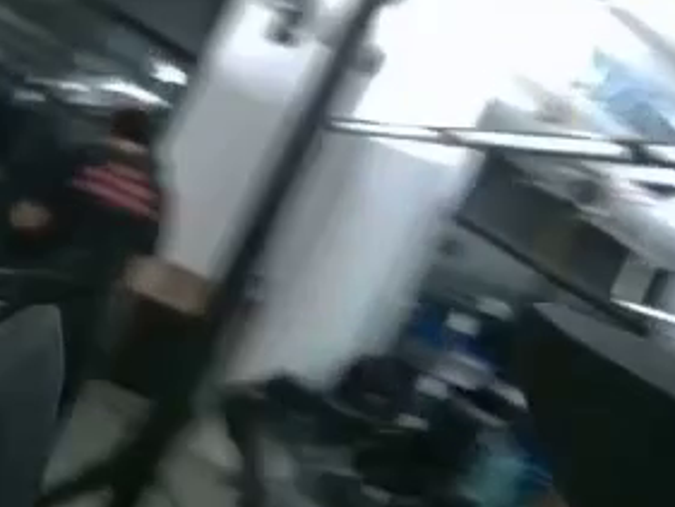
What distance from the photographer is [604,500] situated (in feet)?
0.309

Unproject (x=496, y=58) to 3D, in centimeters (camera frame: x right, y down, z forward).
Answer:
(77.5, -97.3, 395.8)

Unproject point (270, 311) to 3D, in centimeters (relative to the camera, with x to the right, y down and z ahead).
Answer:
(-43.8, 36.0, 494.8)

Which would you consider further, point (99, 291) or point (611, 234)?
point (611, 234)

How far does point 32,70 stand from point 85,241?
259.3 centimetres

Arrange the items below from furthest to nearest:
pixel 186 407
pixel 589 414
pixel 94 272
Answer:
pixel 94 272
pixel 186 407
pixel 589 414

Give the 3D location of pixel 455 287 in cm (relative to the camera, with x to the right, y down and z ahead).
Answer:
(71.9, 20.4, 507.5)

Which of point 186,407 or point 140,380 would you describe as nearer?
point 186,407

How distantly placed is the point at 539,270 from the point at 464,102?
5.429 feet

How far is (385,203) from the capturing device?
477.5 cm

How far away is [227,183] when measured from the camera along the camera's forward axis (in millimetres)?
4972

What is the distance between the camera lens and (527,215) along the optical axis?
17.178ft

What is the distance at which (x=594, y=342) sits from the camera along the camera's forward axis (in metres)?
0.096

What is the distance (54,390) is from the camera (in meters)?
0.096

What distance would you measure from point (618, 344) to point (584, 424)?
0.010 metres

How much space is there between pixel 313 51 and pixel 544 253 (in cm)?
198.9

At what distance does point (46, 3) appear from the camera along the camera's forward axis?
429.9cm

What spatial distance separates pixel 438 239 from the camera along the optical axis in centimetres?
501.7

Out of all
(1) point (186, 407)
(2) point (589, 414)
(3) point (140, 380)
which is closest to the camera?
(2) point (589, 414)

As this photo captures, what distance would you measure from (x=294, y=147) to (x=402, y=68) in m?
3.507

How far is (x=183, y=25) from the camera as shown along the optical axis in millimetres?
4679

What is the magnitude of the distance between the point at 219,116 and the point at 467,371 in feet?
7.357
